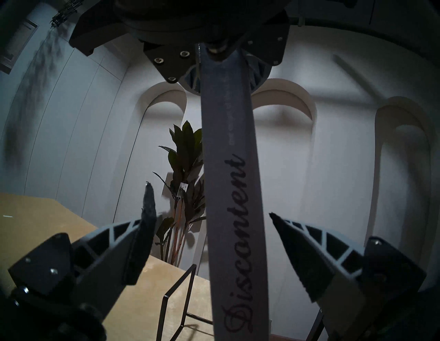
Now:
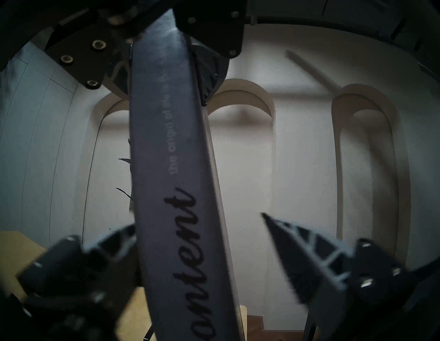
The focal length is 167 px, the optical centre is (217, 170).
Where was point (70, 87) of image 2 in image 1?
[119, 75]
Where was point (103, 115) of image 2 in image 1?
[147, 104]
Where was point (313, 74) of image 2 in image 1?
[359, 81]
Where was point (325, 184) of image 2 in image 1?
[360, 196]
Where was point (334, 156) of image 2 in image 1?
[372, 168]
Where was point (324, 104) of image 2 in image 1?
[368, 113]
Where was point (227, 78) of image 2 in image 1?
[270, 77]
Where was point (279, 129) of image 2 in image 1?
[318, 134]
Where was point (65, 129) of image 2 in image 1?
[111, 114]
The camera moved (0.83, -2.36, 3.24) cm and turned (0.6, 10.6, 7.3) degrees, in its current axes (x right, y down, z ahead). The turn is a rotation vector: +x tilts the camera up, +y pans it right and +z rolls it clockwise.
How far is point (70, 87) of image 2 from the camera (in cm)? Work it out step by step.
In image 1: (119, 75)
Lens distortion: too large to triangulate
Depth by eye ≈ 181.8 cm
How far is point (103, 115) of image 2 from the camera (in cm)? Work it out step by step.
In image 1: (147, 104)
Lens distortion: too large to triangulate
Depth by eye ≈ 199.4 cm
